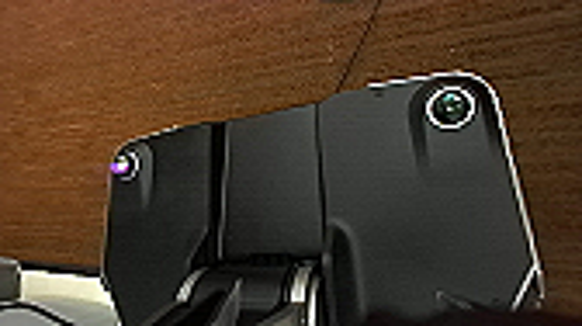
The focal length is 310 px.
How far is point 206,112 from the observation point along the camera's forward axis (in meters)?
0.843

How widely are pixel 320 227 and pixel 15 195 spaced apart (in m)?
1.148

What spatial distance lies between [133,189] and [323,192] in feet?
1.204

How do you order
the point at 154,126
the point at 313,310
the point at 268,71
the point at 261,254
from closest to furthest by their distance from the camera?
the point at 313,310
the point at 261,254
the point at 268,71
the point at 154,126

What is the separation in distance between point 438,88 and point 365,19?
374 mm

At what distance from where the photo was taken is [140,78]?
0.946m

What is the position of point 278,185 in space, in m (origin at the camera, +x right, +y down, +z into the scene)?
(-0.019, 0.037, 0.512)

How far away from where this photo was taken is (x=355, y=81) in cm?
70.7

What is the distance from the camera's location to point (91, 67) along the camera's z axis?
1.027 m

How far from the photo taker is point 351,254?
0.411m

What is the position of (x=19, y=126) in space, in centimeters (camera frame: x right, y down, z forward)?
(-96.8, -13.0, 111.5)

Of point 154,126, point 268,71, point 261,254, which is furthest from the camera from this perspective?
point 154,126

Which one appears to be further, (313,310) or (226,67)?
(226,67)

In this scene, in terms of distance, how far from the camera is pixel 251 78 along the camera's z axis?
803mm

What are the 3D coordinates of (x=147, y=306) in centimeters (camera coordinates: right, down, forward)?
(-23.8, 24.0, 52.1)

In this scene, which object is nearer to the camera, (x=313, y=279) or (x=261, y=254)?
(x=313, y=279)

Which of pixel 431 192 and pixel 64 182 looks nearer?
pixel 431 192

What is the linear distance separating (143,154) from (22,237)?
805 mm

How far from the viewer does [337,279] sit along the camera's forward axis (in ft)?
1.334

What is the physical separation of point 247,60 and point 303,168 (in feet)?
1.423

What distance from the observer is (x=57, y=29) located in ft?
3.598

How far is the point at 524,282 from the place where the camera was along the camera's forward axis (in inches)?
13.91

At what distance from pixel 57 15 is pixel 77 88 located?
30.5cm
